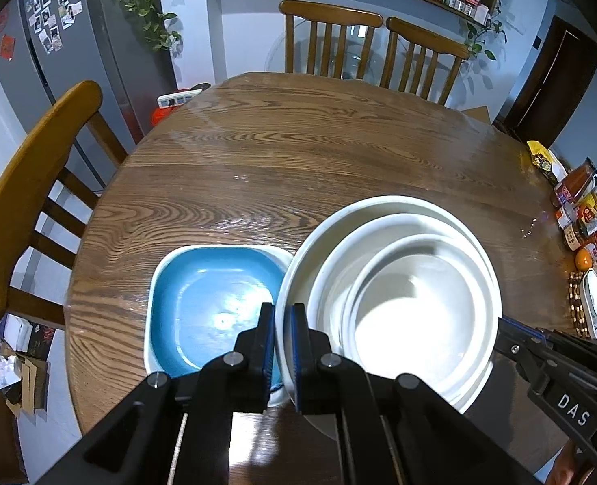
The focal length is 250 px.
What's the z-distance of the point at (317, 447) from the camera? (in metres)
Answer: Around 0.169 metres.
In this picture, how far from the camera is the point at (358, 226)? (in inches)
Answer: The camera is 5.1 inches from the point at (358, 226).
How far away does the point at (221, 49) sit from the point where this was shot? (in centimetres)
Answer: The point at (221, 49) sits about 97.6 centimetres away.
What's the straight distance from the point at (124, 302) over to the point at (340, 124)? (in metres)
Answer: About 0.410 metres, straight-line.
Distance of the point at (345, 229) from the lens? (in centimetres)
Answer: Depth: 12.6 centimetres.
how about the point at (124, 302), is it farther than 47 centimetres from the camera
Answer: no
